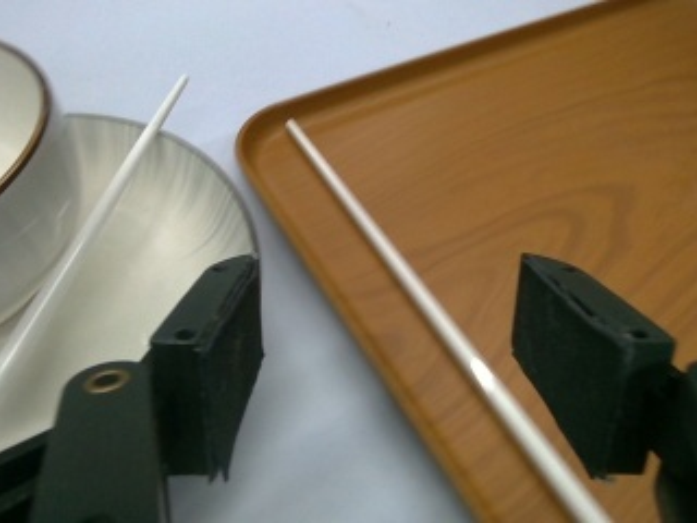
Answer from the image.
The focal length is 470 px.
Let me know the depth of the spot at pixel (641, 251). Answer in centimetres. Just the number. 20.1
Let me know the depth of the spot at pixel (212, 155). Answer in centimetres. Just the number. 22.9
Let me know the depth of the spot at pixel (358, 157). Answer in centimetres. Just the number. 22.8
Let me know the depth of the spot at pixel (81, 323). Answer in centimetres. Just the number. 16.6
